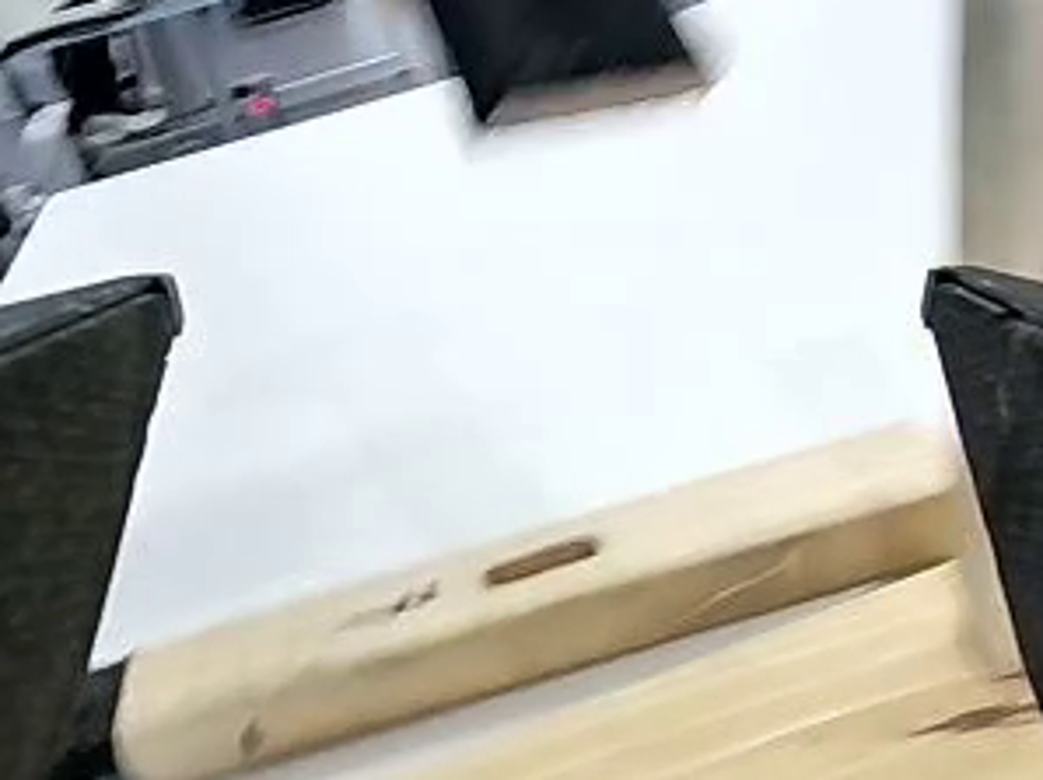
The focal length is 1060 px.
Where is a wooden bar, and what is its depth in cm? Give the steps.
Position in the image: (358, 662)
Edge pixels: (516, 540), (556, 674)
Size in pixels = √((556 − 516)² + (674 − 540)²) = 140 px
Real size ≈ 3.4 cm
Depth = focal length × real size ÷ size in pixels = 1060 × 3.4 ÷ 140 = 25.7 cm
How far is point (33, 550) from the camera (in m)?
0.075
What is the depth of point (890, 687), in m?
0.212
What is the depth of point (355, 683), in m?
0.256
